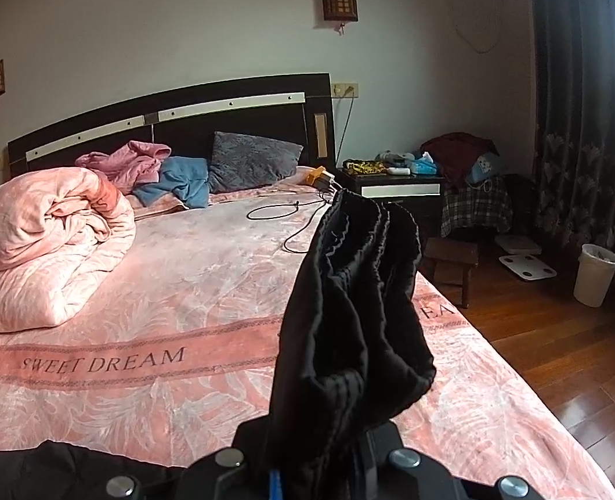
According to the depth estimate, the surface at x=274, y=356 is 1.9 feet from the camera.
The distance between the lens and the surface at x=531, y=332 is 4.3 feet.
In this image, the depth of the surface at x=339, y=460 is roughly 0.3 feet.
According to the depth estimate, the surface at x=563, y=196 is 6.3 feet from the camera.
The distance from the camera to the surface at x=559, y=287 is 5.3 feet.
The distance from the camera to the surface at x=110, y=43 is 5.1 feet.
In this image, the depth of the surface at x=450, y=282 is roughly 5.6 feet.
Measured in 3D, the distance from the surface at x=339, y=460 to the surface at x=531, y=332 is 5.2 feet.
